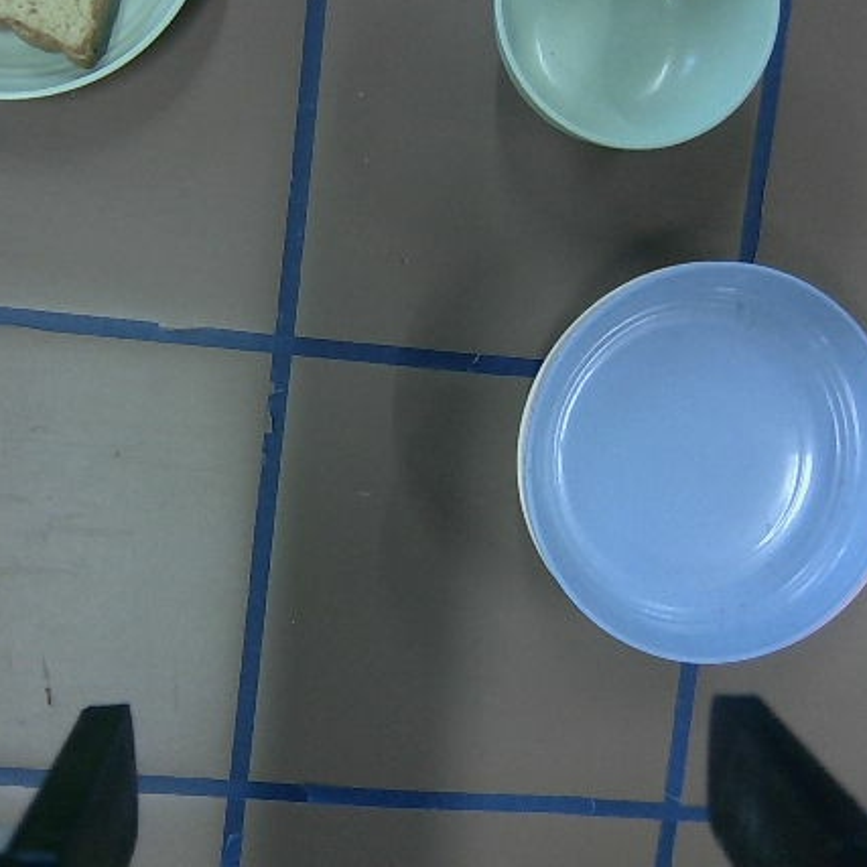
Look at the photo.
Question: How far from the tips of my gripper is the blue plate at [713, 435]?
Answer: 15.5 inches in a straight line.

